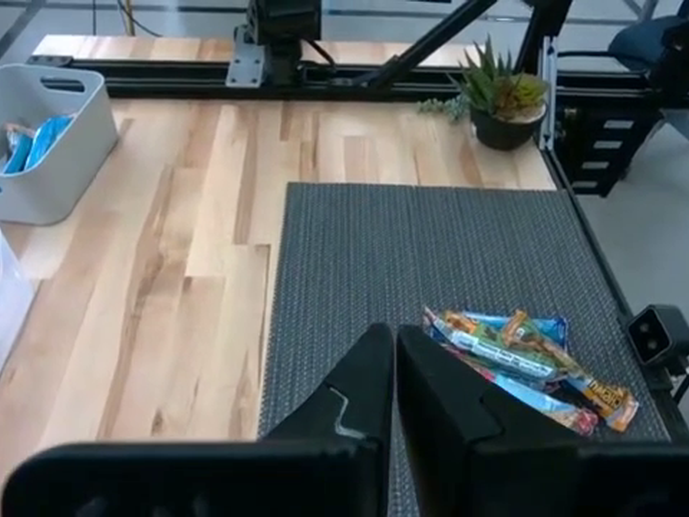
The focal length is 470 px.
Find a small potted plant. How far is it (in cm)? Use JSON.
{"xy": [501, 92], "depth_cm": 59.2}
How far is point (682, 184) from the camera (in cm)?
186.2
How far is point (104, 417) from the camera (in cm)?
39.2
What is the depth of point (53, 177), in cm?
49.3
